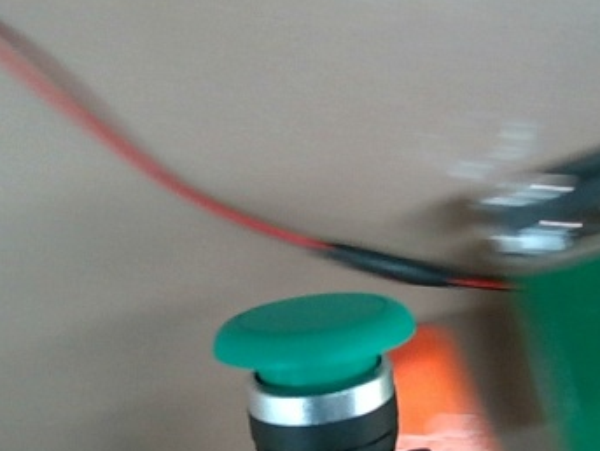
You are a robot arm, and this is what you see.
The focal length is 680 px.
3D distance between the point at (137, 137) and the point at (361, 345): 0.185 m.
dist the point at (438, 77) to the point at (21, 27): 0.158 m.
depth excess of the point at (21, 27) over the point at (361, 345): 0.153 m.
the point at (28, 187) distance from lens: 0.289 m.
nearer the camera, the point at (390, 420) or the point at (438, 77): The point at (390, 420).
viewer distance to the point at (333, 312): 0.138 m.
the point at (137, 137) depth (from camera): 0.283 m.
the point at (390, 420) to the point at (28, 187) dist: 0.210 m.
